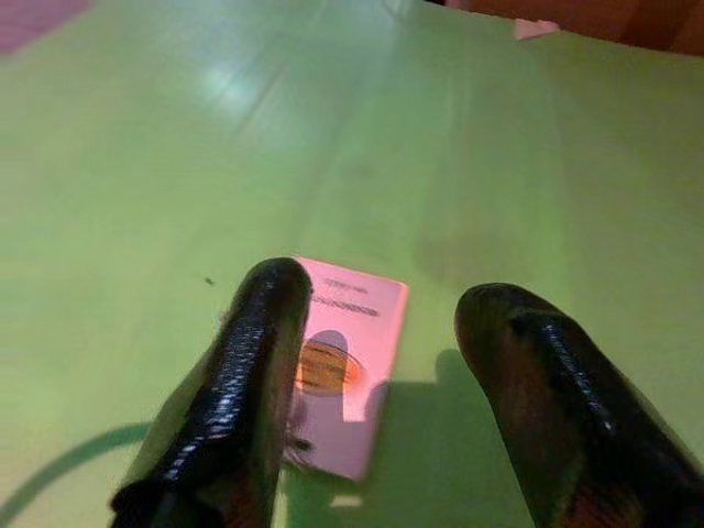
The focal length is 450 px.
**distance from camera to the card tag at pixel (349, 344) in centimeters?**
Estimated at 17.1 cm.

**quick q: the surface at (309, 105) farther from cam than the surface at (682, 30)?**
no

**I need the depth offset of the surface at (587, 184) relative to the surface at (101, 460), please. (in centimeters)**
The gap is 11.3 cm.

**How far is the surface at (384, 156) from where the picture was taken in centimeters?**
25.0 cm.

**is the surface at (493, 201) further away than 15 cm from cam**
yes

